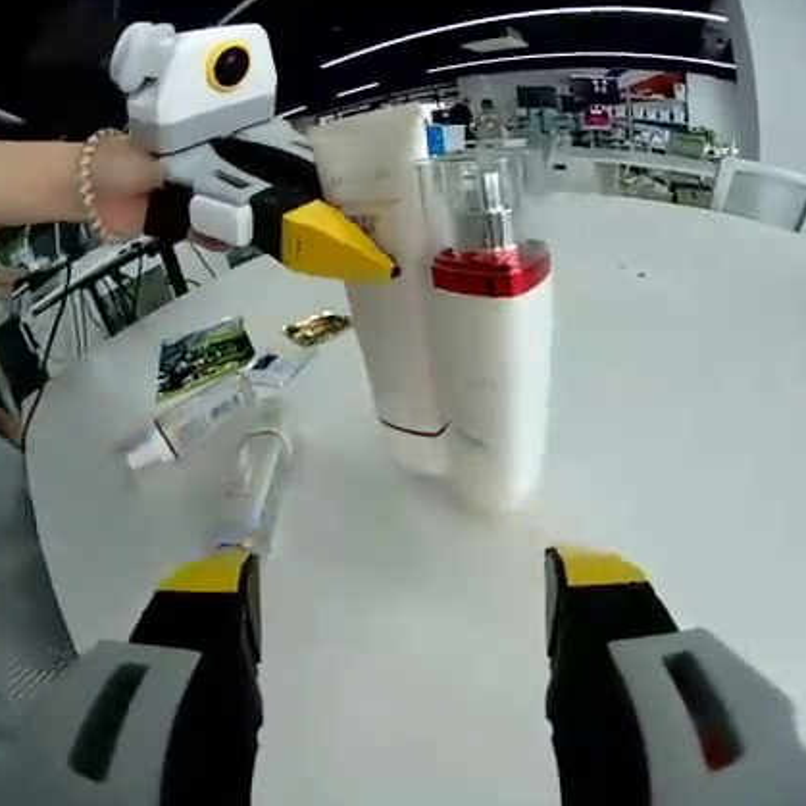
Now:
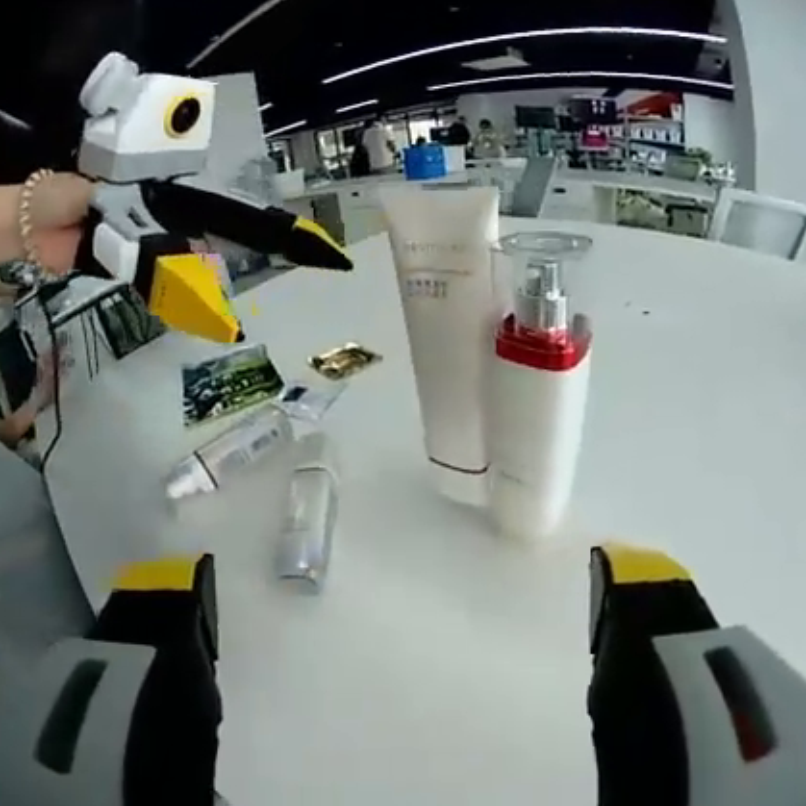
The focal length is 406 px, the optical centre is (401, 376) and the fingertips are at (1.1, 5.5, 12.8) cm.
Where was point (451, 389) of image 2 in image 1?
[396, 338]
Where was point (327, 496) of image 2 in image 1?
[275, 461]
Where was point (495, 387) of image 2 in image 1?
[437, 326]
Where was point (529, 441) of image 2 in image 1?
[481, 387]
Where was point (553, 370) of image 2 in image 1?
[499, 296]
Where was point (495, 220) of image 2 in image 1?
[423, 138]
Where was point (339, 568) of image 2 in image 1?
[285, 541]
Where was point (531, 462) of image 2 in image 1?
[485, 415]
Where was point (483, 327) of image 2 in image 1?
[419, 259]
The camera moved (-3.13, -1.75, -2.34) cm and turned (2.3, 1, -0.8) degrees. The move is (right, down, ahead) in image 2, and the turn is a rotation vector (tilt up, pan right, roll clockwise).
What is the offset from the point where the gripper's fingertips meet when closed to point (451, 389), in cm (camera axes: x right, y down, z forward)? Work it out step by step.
Same point in image 1: (396, 338)
Lens distortion: small
With the camera's turn undone = (396, 338) rotated by (-2.3, -1, 0.8) degrees = (389, 354)
Disparity in x = 389 − 451 = -62 px
Pixels from centre = 389 − 401 = -12 px
Depth = (focal length × move right − pixels from centre × move ahead) / disparity = (406 × (-3.13) − (-12) × (-2.34)) / (-62) = (-1270.78 − 28.08) / (-62) = -1298.86 / (-62) = 20.9 cm
Right of the camera = (x − centre x) × depth / focal length = (451 − 401) × 20.9 / 406 = 2.6 cm
Down from the camera = (y − centre y) × depth / focal length = (389 − 376) × 20.9 / 406 = 0.7 cm
Offset = (right, down, depth) − fingertips = (2.6, 0.7, 20.9) − (1.1, 5.5, 12.8) = (1.5, -4.8, 8.1) cm
Would closing now pinch that exact spot? no
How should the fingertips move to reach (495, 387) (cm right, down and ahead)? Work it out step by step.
Same point in image 1: (437, 326)
Lens distortion: small
With the camera's turn undone = (437, 326) rotated by (-2.3, -1, 0.8) degrees = (430, 343)
Disparity in x = 430 − 495 = -65 px
Pixels from centre = 430 − 401 = 29 px
Depth = (focal length × move right − pixels from centre × move ahead) / disparity = (406 × (-3.13) − 29 × (-2.34)) / (-65) = (-1270.78 − (-67.86)) / (-65) = -1202.92 / (-65) = 18.5 cm
Right of the camera = (x − centre x) × depth / focal length = (495 − 401) × 18.5 / 406 = 4.3 cm
Down from the camera = (y − centre y) × depth / focal length = (387 − 376) × 18.5 / 406 = 0.5 cm
Offset = (right, down, depth) − fingertips = (4.3, 0.5, 18.5) − (1.1, 5.5, 12.8) = (3.2, -5.0, 5.7) cm
Would closing now pinch that exact spot? no
